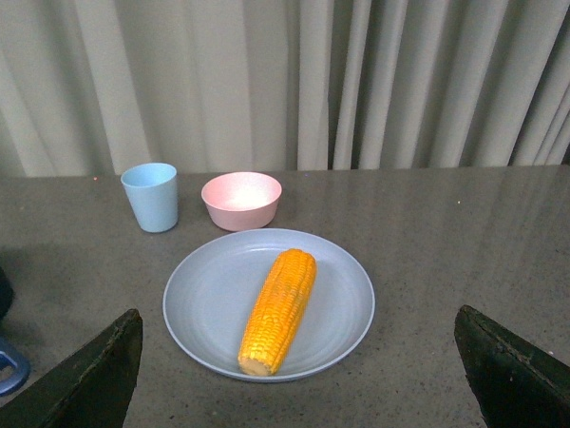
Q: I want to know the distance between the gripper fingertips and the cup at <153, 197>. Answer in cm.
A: 44.1
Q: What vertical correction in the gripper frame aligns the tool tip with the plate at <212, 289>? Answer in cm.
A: down: 20.5
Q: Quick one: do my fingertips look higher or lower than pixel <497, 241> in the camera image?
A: Lower.
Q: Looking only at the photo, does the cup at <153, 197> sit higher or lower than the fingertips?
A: Higher.
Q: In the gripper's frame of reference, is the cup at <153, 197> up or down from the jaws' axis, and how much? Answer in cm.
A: down: 14.3
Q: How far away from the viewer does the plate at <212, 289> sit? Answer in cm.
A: 43.6
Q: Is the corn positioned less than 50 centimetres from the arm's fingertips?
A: Yep.
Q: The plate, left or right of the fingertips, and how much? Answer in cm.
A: left: 7.1
